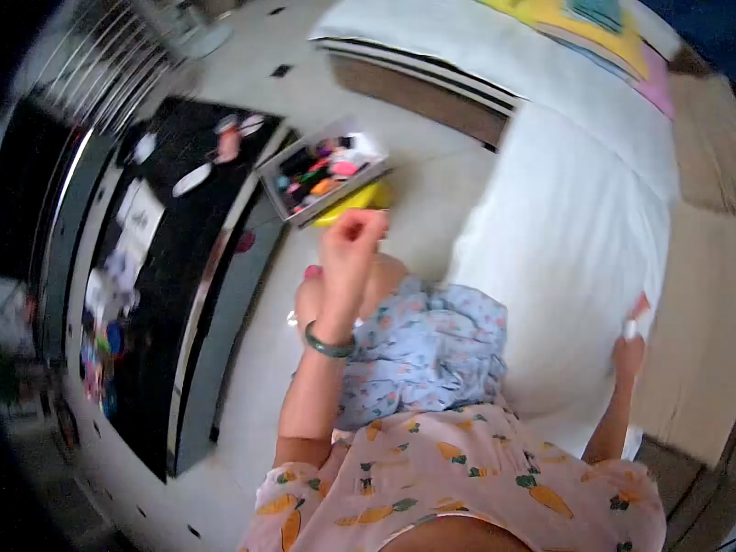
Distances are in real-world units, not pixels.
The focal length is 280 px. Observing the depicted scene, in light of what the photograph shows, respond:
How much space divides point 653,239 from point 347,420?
0.904m

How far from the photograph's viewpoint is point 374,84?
884 mm

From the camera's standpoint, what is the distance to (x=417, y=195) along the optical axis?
39.53 inches

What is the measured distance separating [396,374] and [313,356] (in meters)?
0.196

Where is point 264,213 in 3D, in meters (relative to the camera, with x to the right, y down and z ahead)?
(-0.323, -0.187, 0.816)

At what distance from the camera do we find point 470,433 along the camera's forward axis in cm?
32.7

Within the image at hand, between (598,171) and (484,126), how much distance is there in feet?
1.578

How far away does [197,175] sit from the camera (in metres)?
0.648

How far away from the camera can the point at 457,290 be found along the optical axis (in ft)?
1.756

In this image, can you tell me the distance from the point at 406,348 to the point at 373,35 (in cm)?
90.2

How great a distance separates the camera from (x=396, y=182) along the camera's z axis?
39.87 inches

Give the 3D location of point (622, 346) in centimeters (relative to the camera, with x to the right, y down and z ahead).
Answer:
(56.3, 17.0, 42.9)

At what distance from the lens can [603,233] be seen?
48.6cm

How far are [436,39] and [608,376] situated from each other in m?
0.984

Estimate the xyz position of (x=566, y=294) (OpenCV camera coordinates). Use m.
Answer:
(0.408, 0.043, 0.484)

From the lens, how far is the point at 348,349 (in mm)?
338

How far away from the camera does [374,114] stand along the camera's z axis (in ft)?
3.163
